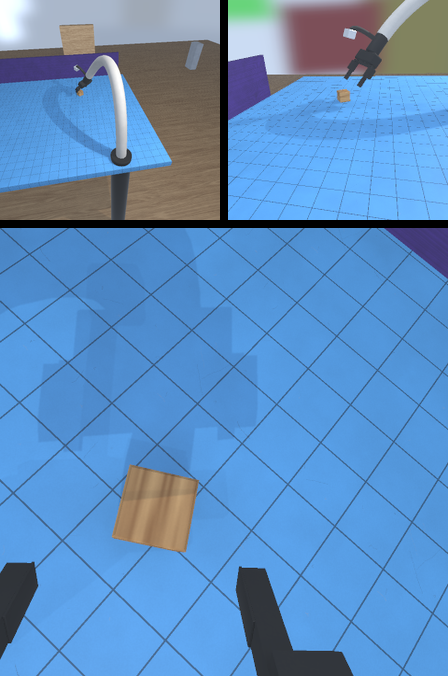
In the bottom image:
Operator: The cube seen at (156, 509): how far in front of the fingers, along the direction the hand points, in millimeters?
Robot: 36 millimeters
